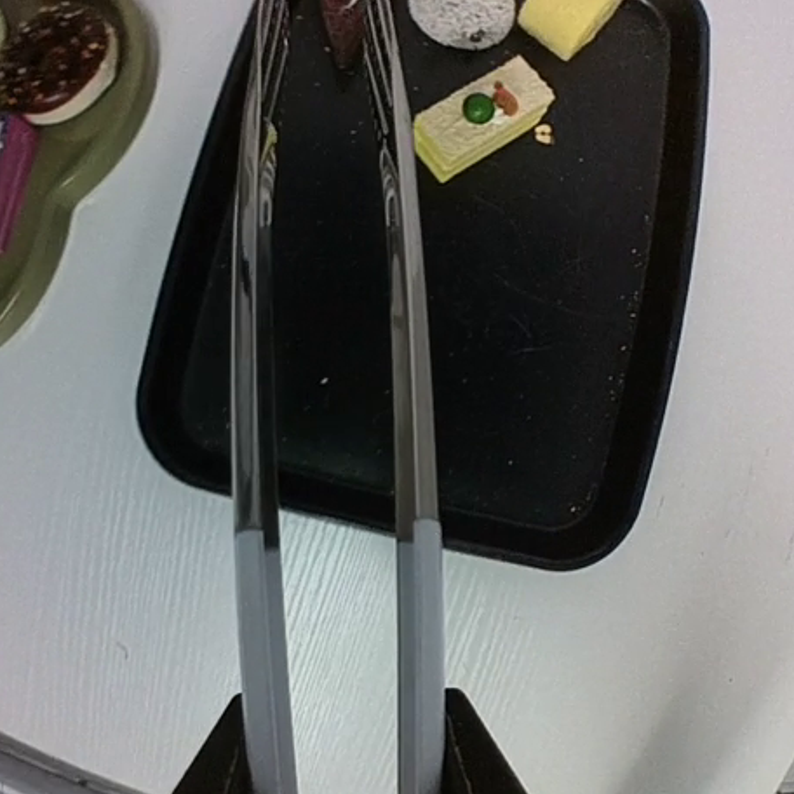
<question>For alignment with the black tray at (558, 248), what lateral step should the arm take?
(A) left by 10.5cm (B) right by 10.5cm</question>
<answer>(B)</answer>
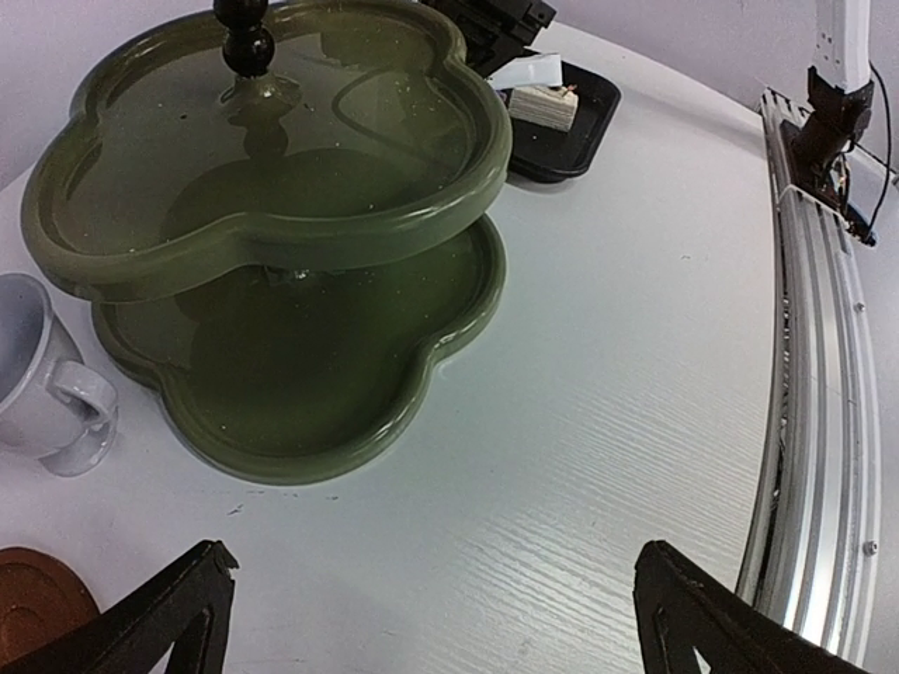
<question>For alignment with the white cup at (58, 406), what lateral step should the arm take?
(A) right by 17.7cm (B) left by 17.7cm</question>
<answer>(B)</answer>
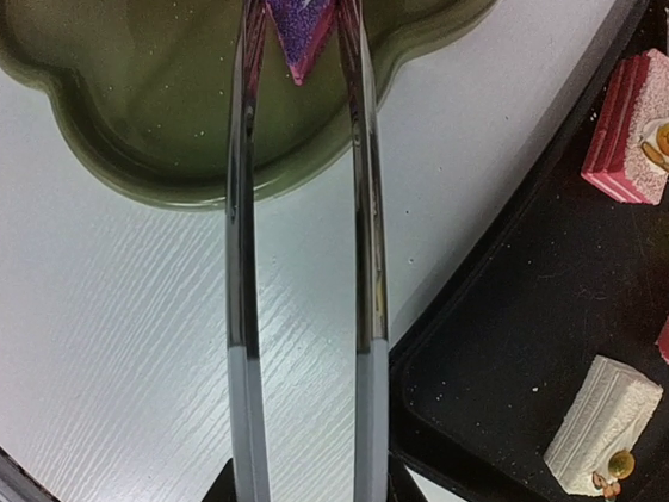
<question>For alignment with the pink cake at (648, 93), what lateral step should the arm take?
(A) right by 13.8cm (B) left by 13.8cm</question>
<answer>(A)</answer>
